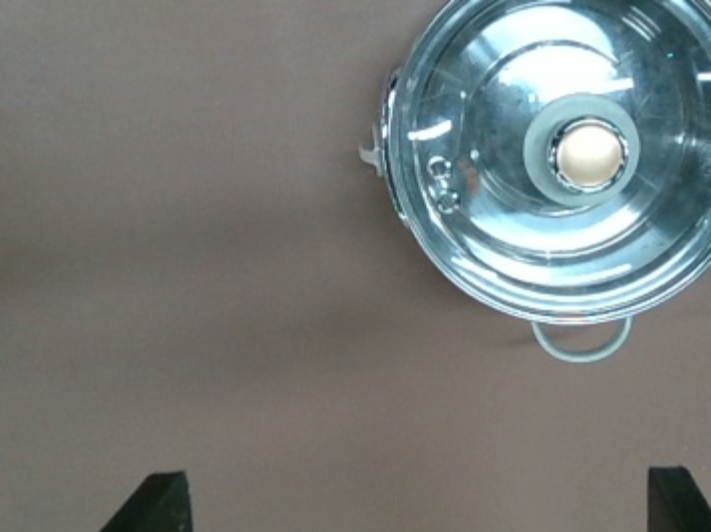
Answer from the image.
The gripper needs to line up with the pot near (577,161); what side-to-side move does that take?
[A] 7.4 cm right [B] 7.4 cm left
A
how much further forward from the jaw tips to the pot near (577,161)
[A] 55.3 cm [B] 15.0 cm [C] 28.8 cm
C
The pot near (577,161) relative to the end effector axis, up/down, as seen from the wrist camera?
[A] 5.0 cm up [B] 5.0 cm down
A
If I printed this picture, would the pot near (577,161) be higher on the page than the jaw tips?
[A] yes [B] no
A
